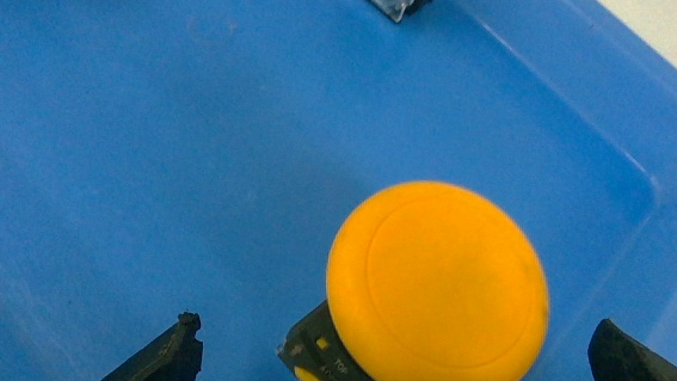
Prompt: The gripper tips — how far from the yellow button seen at 438,293, in m? No need to be exact.
Response: Roughly 0.03 m.

